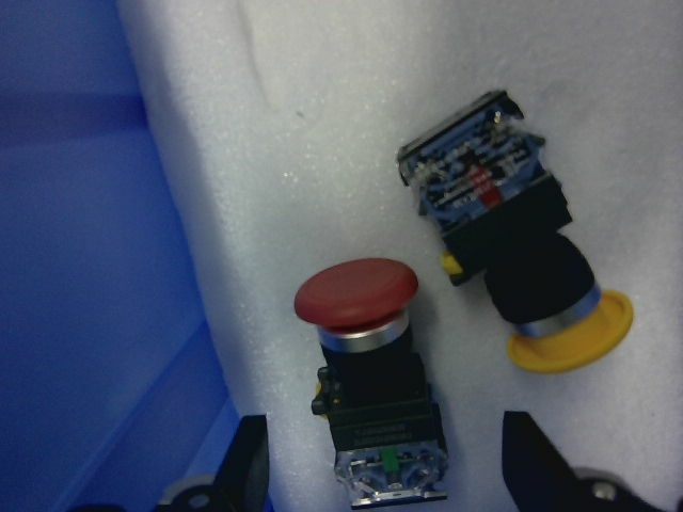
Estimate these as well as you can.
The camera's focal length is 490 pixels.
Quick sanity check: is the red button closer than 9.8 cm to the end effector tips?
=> Yes.
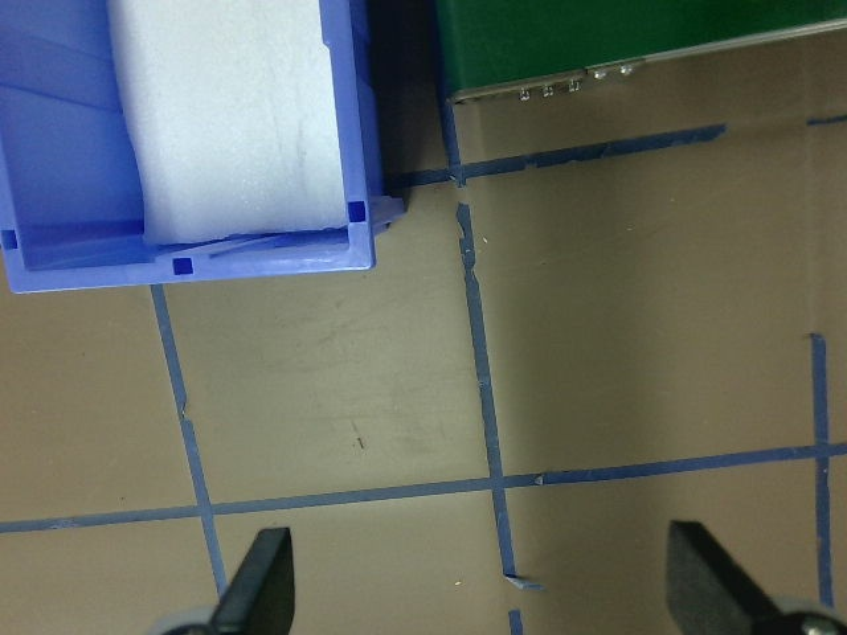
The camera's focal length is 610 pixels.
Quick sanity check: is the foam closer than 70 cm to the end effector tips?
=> Yes.
